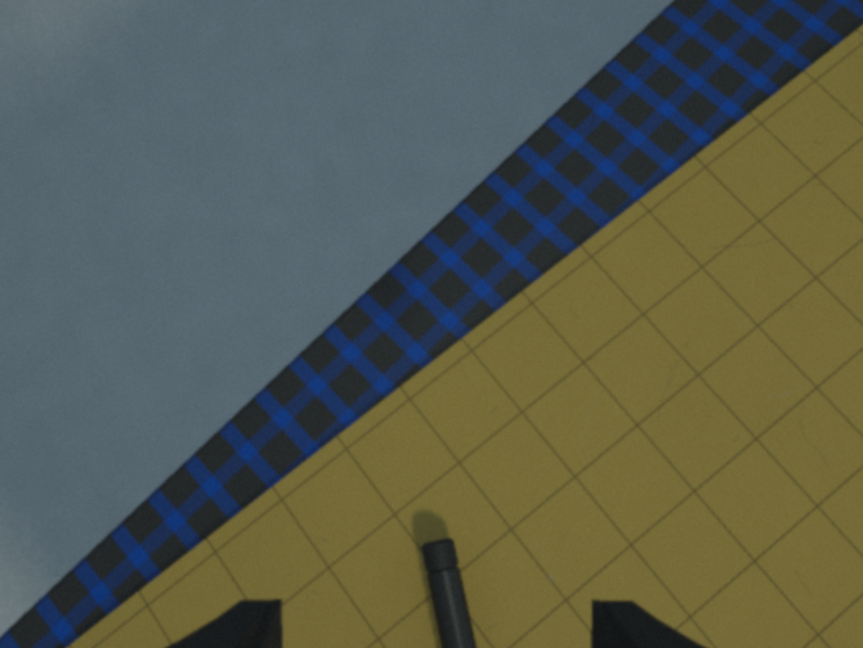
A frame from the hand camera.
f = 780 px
### Would you say the pen is less than 0.2 metres from the gripper's fingertips?
Yep

### How should the TCP move, along its own three axes, to reach the spot at pixel column 621, row 295? I need it in meters. A rough figure will do.
Right 0.06 metres, then up 0.05 metres, then forward 0.11 metres

### find the forward offset of the spot at pixel column 749, row 421 from the fingertips along the gripper's pointing direction
I need it in meters. A rough figure will do.
0.10 metres

### Operator check: the spot at pixel column 749, row 421 left or right of TCP?
Right

